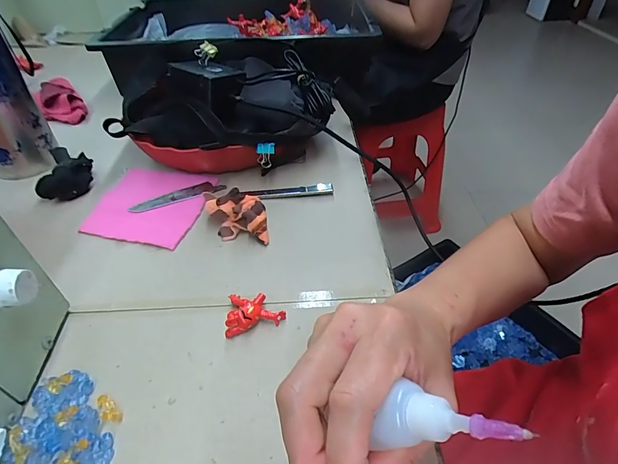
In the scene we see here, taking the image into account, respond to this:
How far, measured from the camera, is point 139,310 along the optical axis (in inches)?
12.91

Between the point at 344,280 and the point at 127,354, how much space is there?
18.7 centimetres

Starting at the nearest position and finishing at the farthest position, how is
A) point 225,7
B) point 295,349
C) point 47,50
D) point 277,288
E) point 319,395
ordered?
1. point 319,395
2. point 295,349
3. point 277,288
4. point 225,7
5. point 47,50

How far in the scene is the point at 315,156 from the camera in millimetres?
496

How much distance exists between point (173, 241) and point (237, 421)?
0.20 meters

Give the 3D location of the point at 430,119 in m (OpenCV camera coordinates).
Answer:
(0.367, -0.342, 1.168)

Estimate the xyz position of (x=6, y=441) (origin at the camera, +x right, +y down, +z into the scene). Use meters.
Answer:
(-0.188, 0.130, 0.239)

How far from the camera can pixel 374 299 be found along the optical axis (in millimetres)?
332

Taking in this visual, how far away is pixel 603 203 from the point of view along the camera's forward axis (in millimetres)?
269

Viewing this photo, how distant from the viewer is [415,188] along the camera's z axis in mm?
1316

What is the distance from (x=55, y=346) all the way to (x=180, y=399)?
116mm

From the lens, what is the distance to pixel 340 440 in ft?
0.49

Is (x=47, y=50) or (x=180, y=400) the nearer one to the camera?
(x=180, y=400)

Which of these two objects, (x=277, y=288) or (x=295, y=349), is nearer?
(x=295, y=349)

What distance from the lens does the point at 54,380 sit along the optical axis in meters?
0.28

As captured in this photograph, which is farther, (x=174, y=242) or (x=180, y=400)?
(x=174, y=242)

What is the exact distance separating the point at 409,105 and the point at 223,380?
96.0 cm

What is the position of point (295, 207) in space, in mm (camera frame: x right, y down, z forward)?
(-15, -27, 429)

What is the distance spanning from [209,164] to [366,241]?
0.666 ft

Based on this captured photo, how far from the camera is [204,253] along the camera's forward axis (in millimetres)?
376

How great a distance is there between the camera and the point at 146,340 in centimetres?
30.7

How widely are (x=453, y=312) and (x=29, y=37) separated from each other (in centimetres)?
105.2

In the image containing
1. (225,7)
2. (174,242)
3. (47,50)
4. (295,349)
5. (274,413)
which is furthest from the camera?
(47,50)
